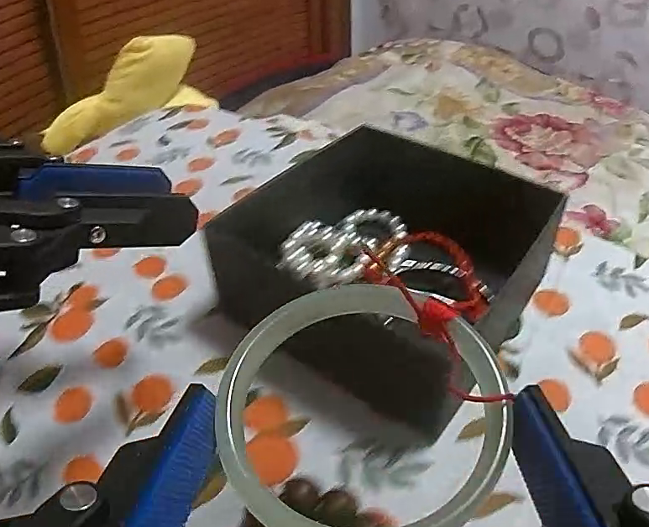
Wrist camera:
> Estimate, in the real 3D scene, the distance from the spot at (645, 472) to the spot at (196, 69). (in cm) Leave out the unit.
108.4
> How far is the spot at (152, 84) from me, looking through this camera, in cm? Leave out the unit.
62.0
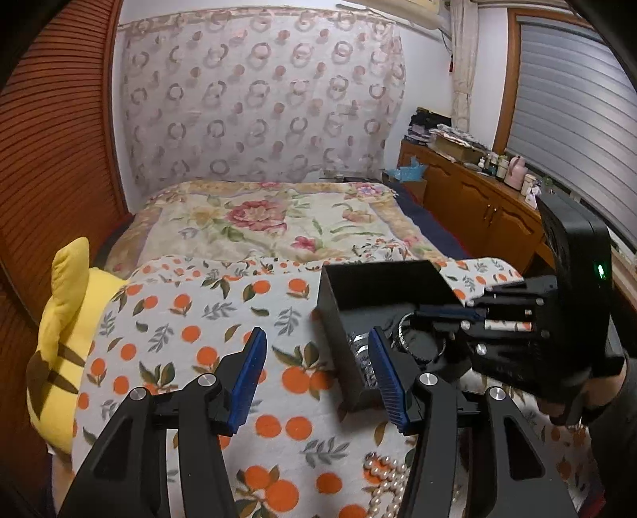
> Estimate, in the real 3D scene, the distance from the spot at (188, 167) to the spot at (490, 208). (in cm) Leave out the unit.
222.1
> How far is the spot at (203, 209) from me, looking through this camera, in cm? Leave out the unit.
98.9
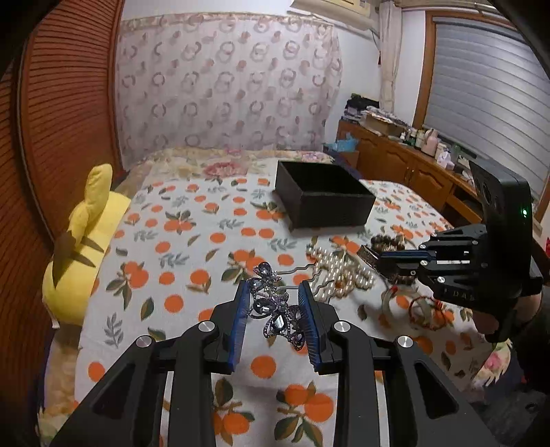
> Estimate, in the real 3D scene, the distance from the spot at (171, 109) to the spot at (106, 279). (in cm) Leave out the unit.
204.5
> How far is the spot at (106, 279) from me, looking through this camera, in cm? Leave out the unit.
18.9
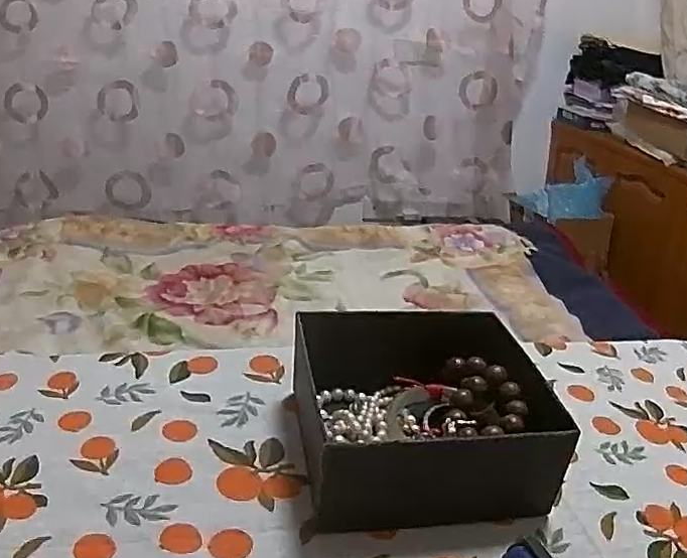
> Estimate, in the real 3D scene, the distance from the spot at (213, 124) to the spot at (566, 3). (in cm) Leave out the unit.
145.1
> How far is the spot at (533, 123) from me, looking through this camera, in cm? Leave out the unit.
234.6
